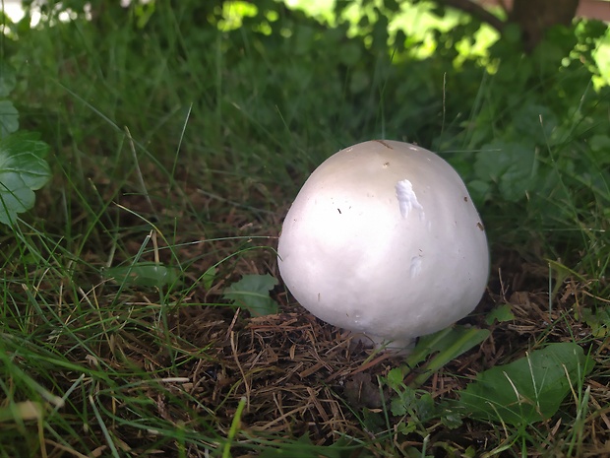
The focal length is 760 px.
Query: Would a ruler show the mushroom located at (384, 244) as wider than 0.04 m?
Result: yes
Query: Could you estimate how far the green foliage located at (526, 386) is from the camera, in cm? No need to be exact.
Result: around 32 cm
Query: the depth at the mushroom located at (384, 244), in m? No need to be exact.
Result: around 0.30 m
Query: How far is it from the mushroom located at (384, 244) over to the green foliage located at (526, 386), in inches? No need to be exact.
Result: around 3 in
